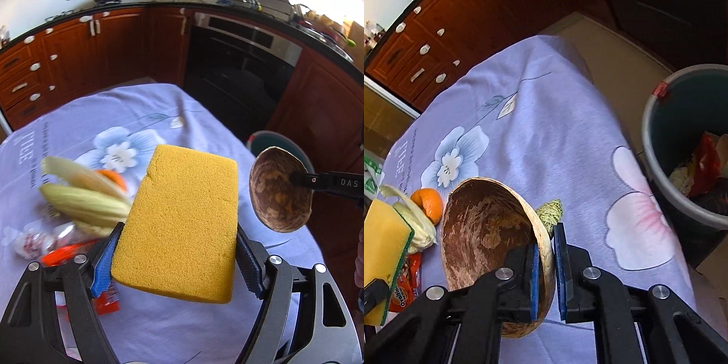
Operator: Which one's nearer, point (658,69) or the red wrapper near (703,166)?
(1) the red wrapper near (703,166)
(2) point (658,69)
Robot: 1
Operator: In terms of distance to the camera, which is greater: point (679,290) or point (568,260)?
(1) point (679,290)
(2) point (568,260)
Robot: 1
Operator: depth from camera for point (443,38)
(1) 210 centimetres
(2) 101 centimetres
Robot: 2
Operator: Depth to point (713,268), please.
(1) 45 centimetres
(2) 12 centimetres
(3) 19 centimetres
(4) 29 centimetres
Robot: 1
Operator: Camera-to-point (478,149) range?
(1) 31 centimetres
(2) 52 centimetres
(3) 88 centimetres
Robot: 1
